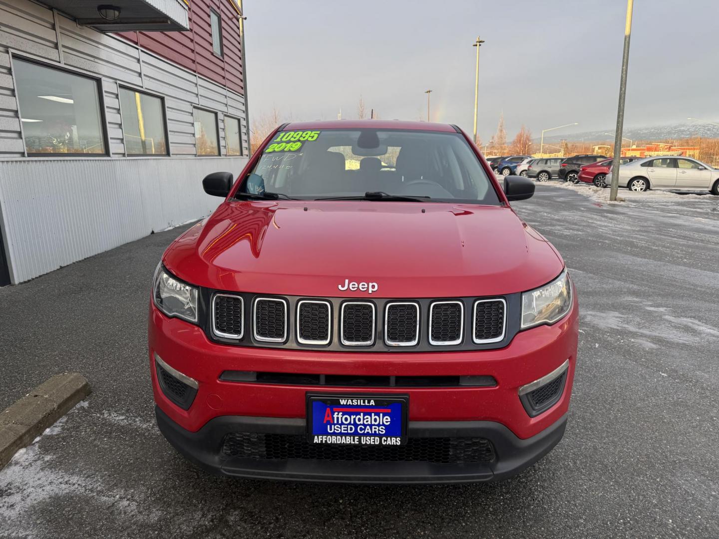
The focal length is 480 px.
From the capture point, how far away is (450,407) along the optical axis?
5.73 feet

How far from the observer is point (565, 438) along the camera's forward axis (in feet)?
8.72

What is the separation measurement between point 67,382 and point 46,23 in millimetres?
5891

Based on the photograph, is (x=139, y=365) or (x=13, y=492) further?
(x=139, y=365)

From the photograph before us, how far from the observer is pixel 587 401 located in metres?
3.08

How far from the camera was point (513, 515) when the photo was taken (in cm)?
208

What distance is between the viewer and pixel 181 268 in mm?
2031

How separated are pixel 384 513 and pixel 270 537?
0.49 metres

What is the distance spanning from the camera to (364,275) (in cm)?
180

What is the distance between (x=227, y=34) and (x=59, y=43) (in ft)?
31.9

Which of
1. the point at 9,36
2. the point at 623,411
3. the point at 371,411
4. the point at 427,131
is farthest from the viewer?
the point at 9,36

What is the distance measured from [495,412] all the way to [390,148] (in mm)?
2033

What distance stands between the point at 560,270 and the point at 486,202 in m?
0.88

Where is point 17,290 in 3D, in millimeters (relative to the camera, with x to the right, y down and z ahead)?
(-3887, 241, 5500)

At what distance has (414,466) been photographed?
179 centimetres

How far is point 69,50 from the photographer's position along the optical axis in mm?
7117

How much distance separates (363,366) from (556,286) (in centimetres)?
91

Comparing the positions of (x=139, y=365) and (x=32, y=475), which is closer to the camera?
(x=32, y=475)

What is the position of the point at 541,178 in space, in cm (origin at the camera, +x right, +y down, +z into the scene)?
(1184, -588, 3138)

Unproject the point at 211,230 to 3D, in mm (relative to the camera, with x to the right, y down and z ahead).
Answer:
(-727, -192, 2373)

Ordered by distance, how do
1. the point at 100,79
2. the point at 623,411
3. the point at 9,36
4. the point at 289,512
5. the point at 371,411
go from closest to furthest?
the point at 371,411, the point at 289,512, the point at 623,411, the point at 9,36, the point at 100,79

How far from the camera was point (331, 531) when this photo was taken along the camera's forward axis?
6.49ft

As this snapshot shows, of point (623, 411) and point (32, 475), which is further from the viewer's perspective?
point (623, 411)
